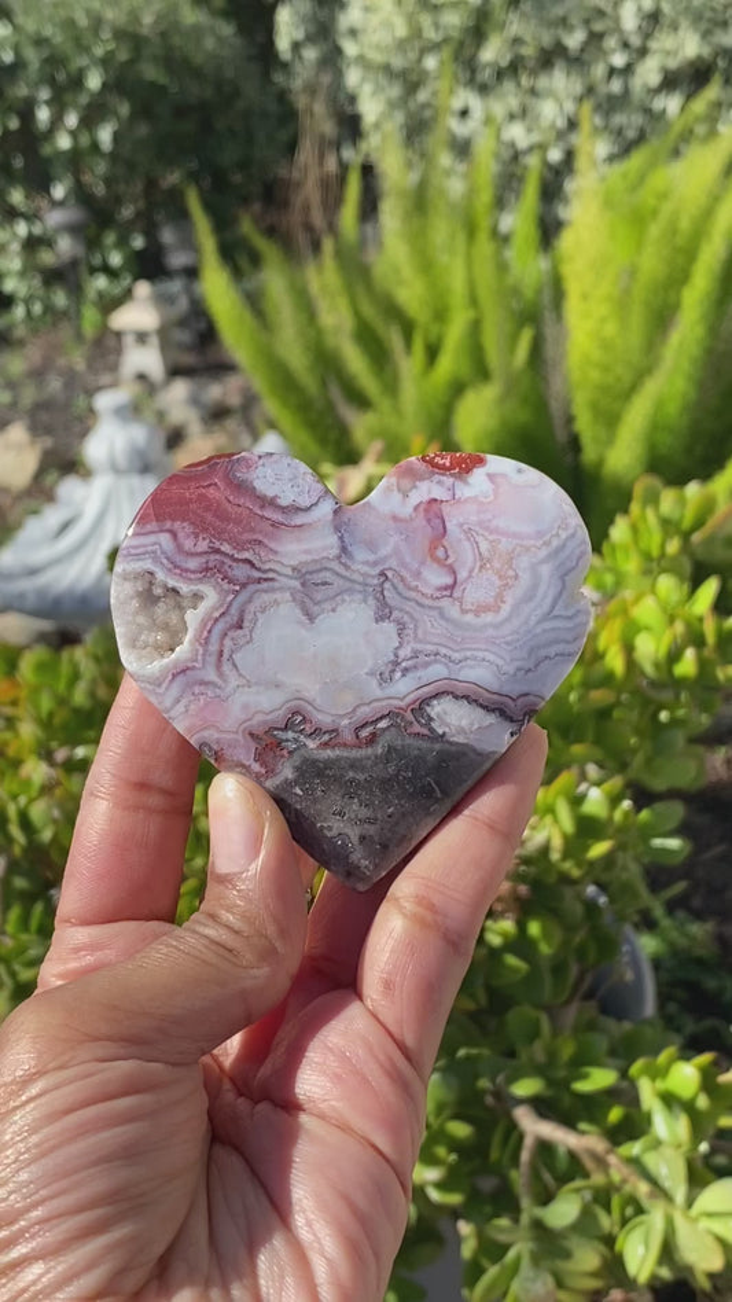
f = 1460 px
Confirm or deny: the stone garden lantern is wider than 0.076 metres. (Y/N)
Y
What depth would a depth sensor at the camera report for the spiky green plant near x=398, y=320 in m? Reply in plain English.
I'd estimate 2.75 metres.
